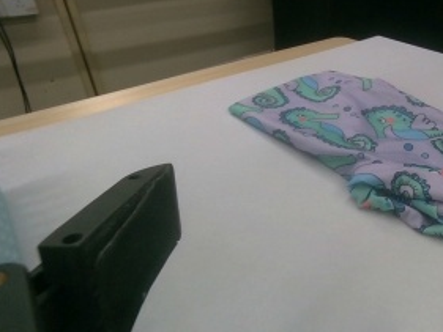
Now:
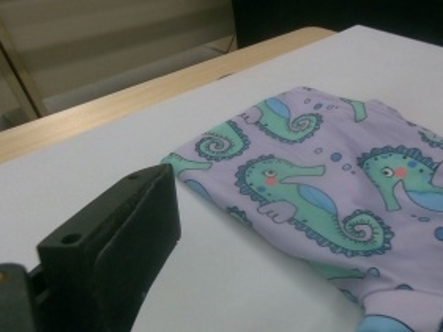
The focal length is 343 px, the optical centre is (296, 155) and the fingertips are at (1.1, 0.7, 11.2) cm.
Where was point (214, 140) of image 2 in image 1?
[264, 97]
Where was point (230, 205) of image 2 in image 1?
[276, 129]
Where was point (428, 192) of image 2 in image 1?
[405, 130]
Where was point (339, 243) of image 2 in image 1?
[342, 144]
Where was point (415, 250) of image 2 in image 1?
[389, 152]
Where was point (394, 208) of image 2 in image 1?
[382, 137]
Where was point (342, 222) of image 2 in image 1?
[346, 139]
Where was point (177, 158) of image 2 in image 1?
[240, 105]
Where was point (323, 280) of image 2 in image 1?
[331, 170]
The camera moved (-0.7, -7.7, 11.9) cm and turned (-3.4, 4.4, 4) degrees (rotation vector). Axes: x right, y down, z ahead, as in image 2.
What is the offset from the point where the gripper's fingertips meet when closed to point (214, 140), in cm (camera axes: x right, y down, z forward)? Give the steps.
Match in image 1: (264, 97)
Lens distortion: small
Corrected for the turn = (264, 97) rotated by (3.4, -4.4, -4) degrees = (232, 78)
Disparity in y = 78 - 140 = -62 px
Pixels from centre = 78 - 155 = -77 px
Depth = (focal length * move down - pixels from centre * move ahead) / disparity = (343 * (-7.7) - (-77) * 11.9) / (-62) = (-2641.1 - (-916.3)) / (-62) = -1724.8 / (-62) = 27.8 cm
Right of the camera = (x - centre x) * depth / focal length = (214 - 296) * 27.8 / 343 = -6.6 cm
Down from the camera = (y - centre y) * depth / focal length = (140 - 155) * 27.8 / 343 = -1.2 cm
From the fingertips = (right, down, depth) - fingertips = (-6.6, -1.2, 27.8) - (1.1, 0.7, 11.2) = (-7.7, -1.9, 16.6) cm
Between the fingers? no
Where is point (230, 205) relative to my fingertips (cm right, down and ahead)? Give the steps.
Match in image 1: (276, 129)
Lens distortion: small
Corrected for the turn = (276, 129) rotated by (3.4, -4.4, -4) degrees = (247, 111)
Disparity in y = 111 - 205 = -94 px
Pixels from centre = 111 - 155 = -44 px
Depth = (focal length * move down - pixels from centre * move ahead) / disparity = (343 * (-7.7) - (-44) * 11.9) / (-94) = (-2641.1 - (-523.6)) / (-94) = -2117.5 / (-94) = 22.5 cm
Right of the camera = (x - centre x) * depth / focal length = (230 - 296) * 22.5 / 343 = -4.3 cm
Down from the camera = (y - centre y) * depth / focal length = (205 - 155) * 22.5 / 343 = 3.3 cm
From the fingertips = (right, down, depth) - fingertips = (-4.3, 3.3, 22.5) - (1.1, 0.7, 11.2) = (-5.4, 2.6, 11.3) cm
Between the fingers? no
